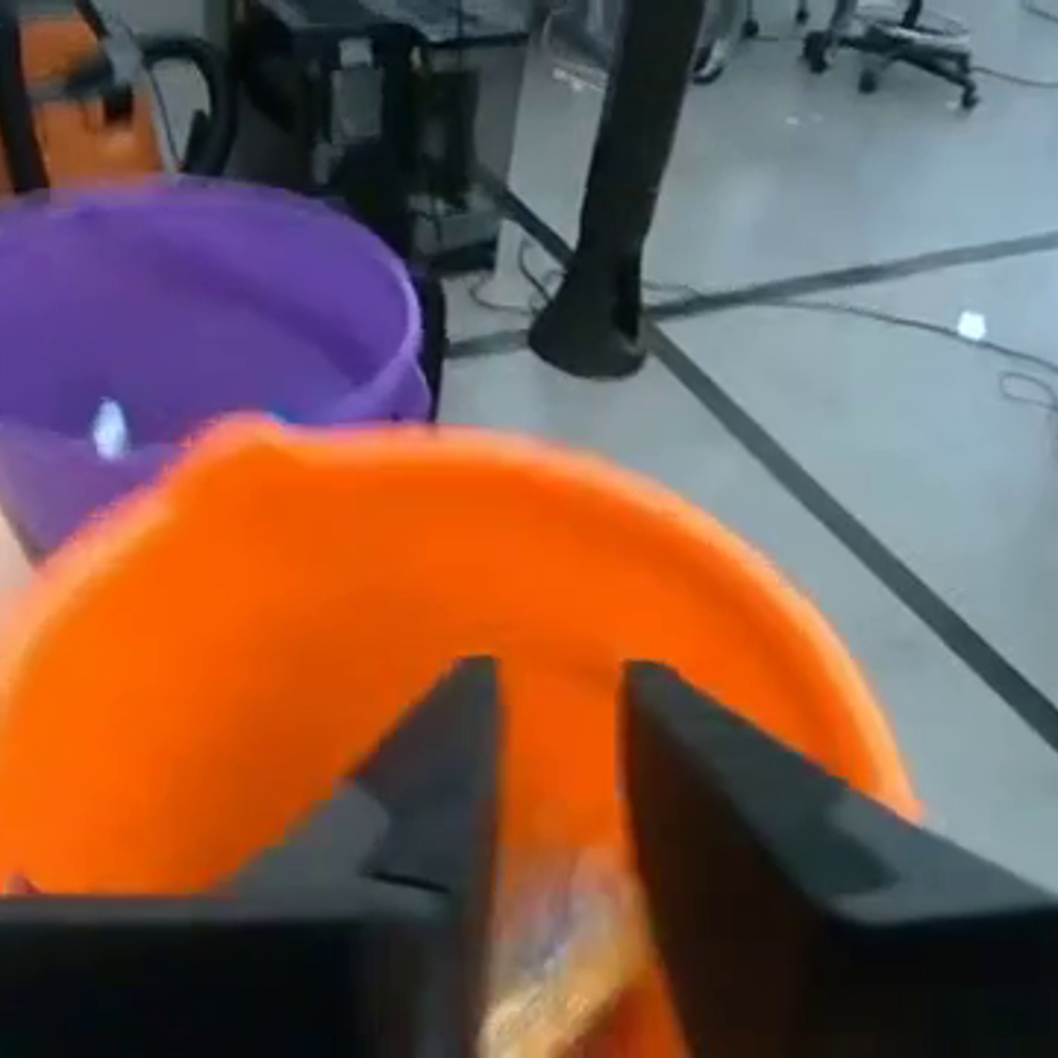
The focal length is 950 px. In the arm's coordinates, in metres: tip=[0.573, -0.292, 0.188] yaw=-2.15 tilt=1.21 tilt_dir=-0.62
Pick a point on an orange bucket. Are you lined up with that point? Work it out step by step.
Orange bucket: pixel (386, 589)
Going straight down, the gripper lands: below the picture
Gap right in the picture ≈ -0.027 m
Gap up in the picture ≈ 0.096 m
Picture right, in the arm's axes = (cos(yaw), sin(yaw)) = (cos(-2.15), sin(-2.15)) = (-0.547, -0.837)
Picture up, in the arm's axes = (-sin(yaw), cos(yaw)) = (0.837, -0.547)
Move = gap right * picture right + gap up * picture up = -0.027 * (-0.547, -0.837) + 0.096 * (0.837, -0.547) = (0.095, -0.030) m
New position = tip + move = (0.573, -0.292) + (0.095, -0.030) = (0.668, -0.322) m
Distance to move = sqrt(0.095^2 + (-0.030)^2) = 0.100 m
Lined up (within 0.02 m)? 0.100 >= 0.02, so no
